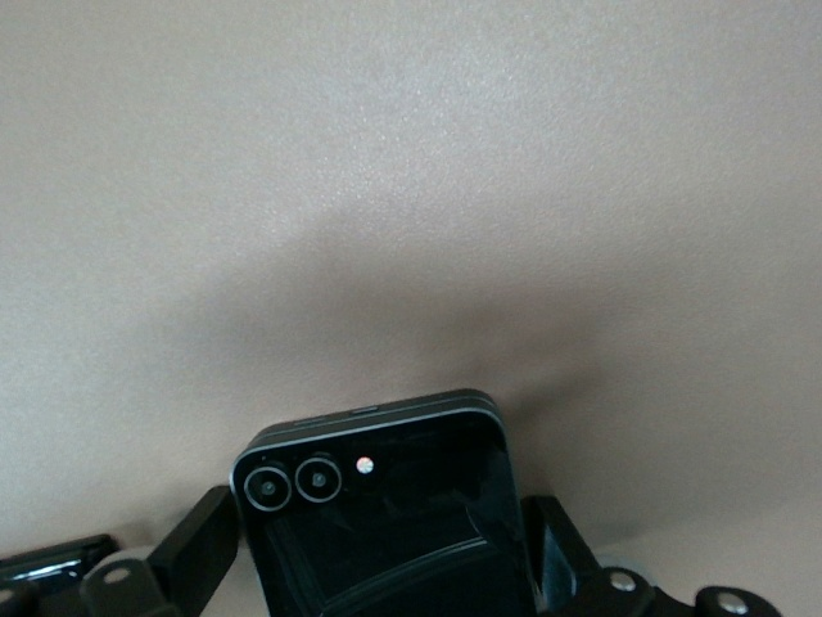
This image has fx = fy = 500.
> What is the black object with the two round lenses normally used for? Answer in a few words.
Calls, messages and taking photos
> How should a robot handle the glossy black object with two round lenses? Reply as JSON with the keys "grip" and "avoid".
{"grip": "hold it gently by its side edges", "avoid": "squeezing hard, dropping it or scratching the lenses and glossy face"}
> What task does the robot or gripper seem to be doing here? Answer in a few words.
Gripping a phone
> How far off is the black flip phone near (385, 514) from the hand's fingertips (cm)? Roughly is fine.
Around 4 cm to the black flip phone near (385, 514).
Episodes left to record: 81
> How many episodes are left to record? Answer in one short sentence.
There are 81 episodes left to record.
